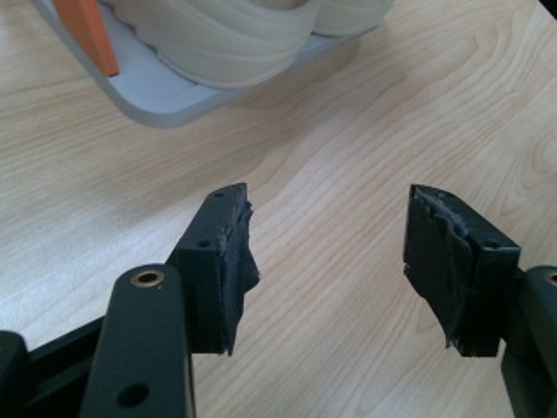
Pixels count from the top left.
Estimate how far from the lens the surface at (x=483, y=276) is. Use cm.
The depth is 7.3 centimeters.
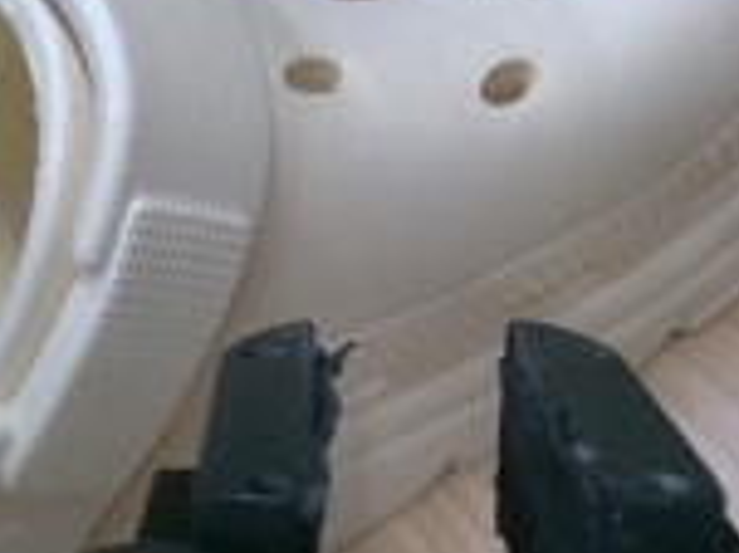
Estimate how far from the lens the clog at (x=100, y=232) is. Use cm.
The depth is 10.4 centimeters.
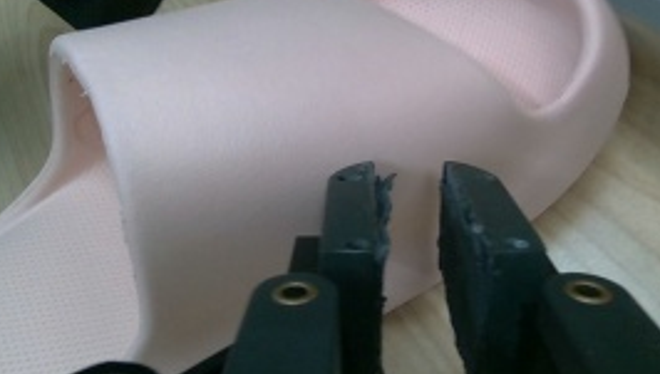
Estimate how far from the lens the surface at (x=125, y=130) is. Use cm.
The depth is 9.5 centimeters.
